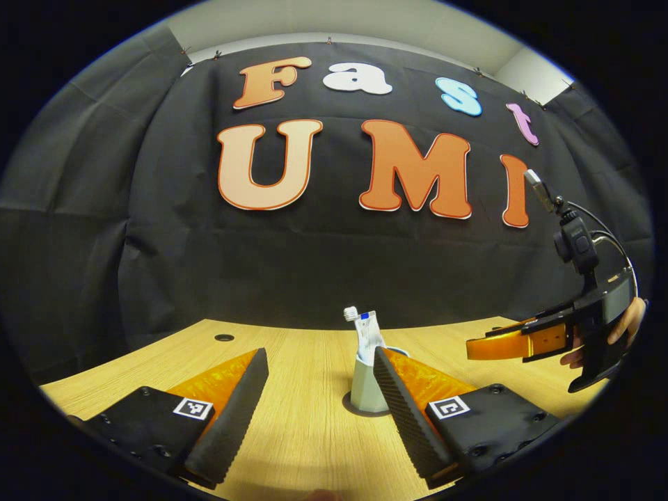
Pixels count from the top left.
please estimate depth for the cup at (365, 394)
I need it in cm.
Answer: 26.5 centimeters.
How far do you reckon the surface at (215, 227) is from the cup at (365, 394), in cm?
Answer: 61.6 centimeters.
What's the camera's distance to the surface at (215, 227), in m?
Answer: 0.597 meters.
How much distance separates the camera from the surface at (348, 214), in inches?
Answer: 24.1 inches.
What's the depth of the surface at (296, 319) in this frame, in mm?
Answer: 645 millimeters.
